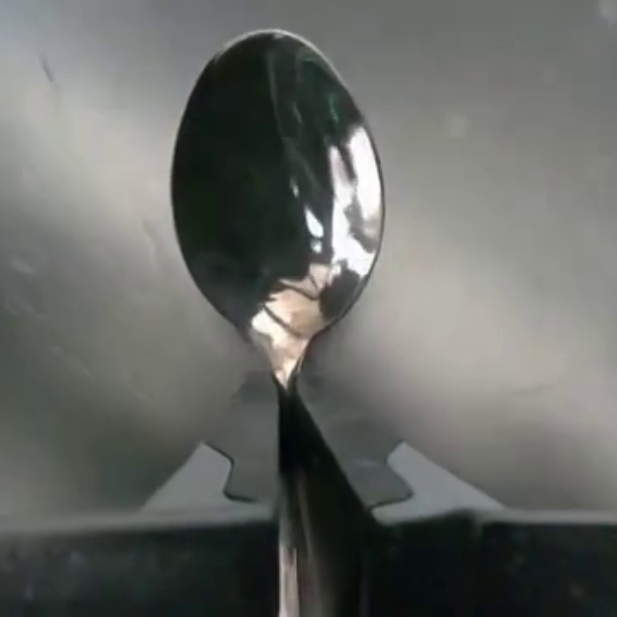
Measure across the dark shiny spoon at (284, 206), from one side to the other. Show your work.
Actual span ≈ 5.6 cm
Edges: (201, 78), (350, 306)
Span in pixels = √((350 - 201)² + (306 - 78)²) = 272 px
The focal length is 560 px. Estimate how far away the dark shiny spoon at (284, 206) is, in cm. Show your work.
Depth = focal length · actual span / span in pixels = 560 · 5.6 / 272 = 11.5 cm
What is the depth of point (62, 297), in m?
0.128
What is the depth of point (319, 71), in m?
0.115
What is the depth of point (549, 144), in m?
0.119
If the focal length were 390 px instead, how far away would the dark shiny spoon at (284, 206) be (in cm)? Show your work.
Depth = focal length · actual span / span in pixels = 390 · 5.6 / 272 = 8.0 cm
